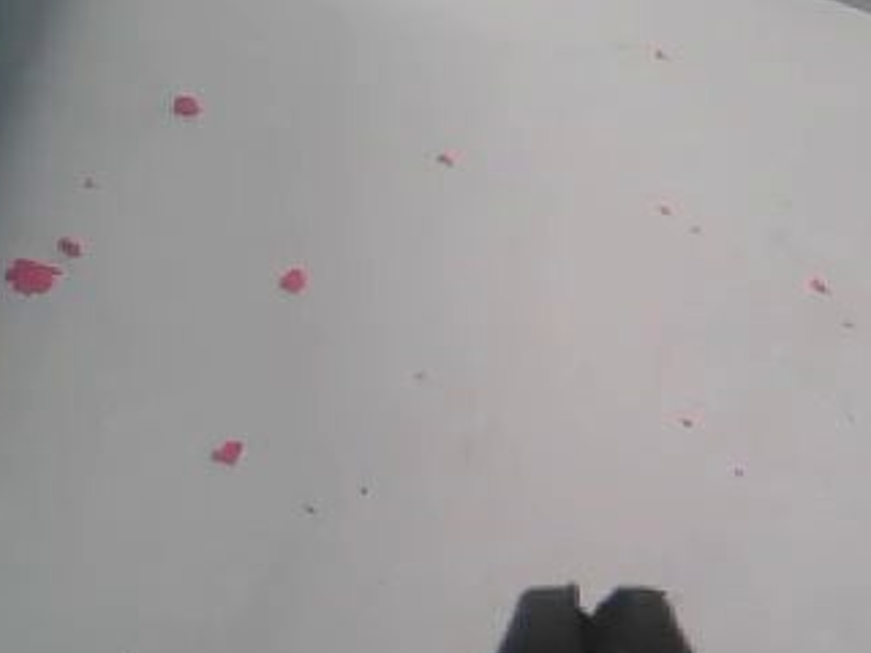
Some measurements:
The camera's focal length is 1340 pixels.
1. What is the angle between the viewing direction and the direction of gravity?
52°.
